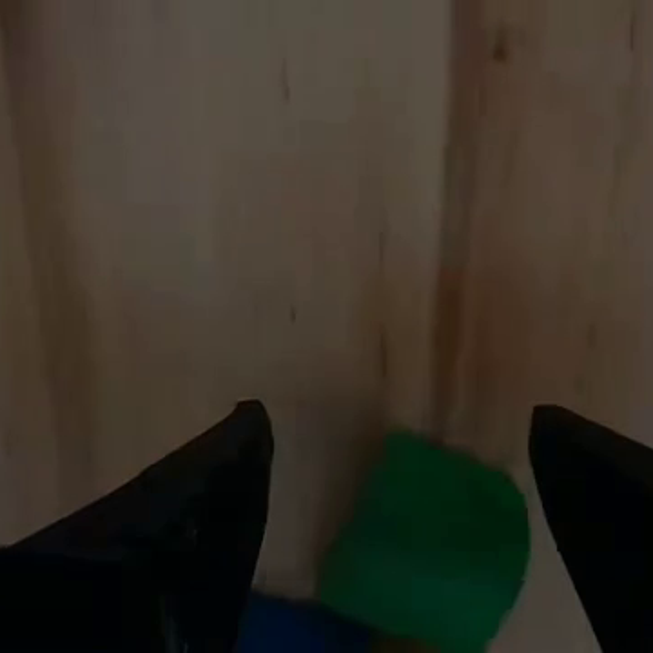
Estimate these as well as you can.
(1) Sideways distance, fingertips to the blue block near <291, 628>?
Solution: 24 millimetres to the left
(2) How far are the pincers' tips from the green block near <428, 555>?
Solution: 21 millimetres
